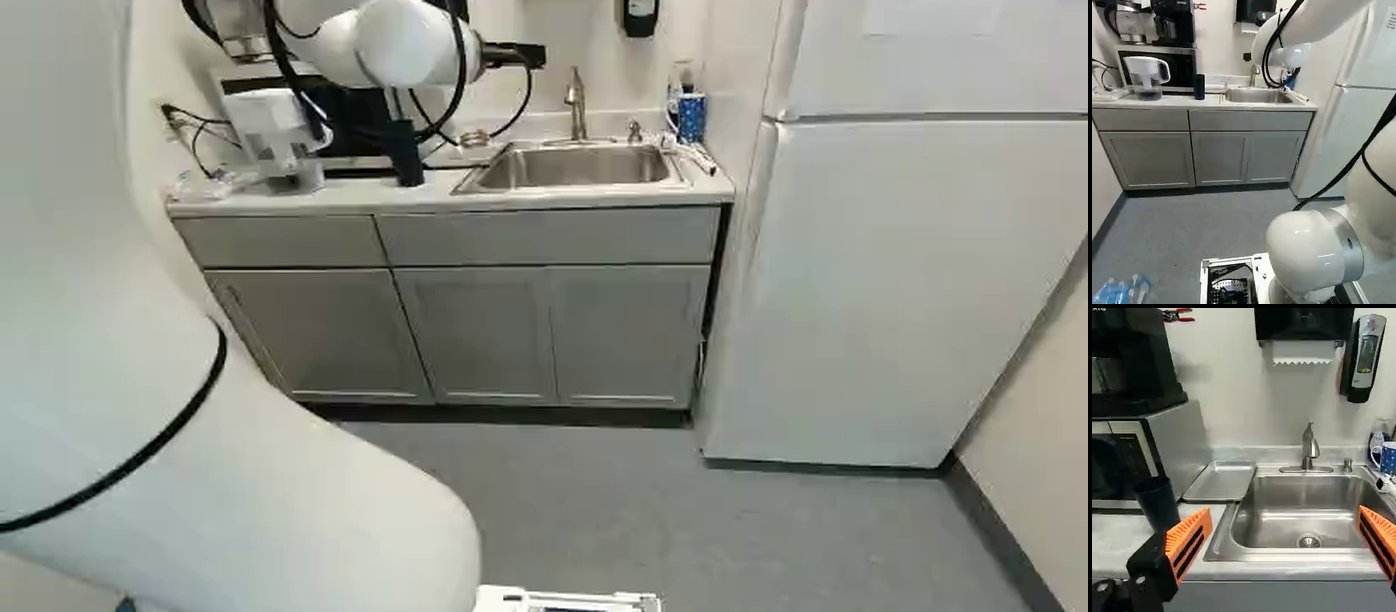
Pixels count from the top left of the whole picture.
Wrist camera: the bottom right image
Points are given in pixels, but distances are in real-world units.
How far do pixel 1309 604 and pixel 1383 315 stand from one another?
2.956 feet

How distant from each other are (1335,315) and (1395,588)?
2.092 feet

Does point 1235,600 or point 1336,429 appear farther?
point 1336,429

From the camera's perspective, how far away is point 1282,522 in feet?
2.568

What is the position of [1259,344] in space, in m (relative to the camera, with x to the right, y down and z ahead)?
(0.056, -0.380, 0.630)

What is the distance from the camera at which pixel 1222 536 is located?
531 mm

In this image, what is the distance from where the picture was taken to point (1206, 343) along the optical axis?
0.775 meters

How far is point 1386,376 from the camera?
0.659 metres

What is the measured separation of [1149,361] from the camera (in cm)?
59.5

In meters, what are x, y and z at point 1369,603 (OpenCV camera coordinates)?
(0.319, 0.373, 0.400)

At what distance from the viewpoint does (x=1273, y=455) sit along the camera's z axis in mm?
887

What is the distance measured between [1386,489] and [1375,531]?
24.12 inches

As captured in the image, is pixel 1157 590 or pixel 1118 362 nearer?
pixel 1157 590

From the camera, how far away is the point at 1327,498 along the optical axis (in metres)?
0.761

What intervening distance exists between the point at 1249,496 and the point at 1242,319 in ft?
2.157

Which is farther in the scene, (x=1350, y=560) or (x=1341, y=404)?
(x=1341, y=404)

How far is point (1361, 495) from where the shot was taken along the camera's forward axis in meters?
0.676

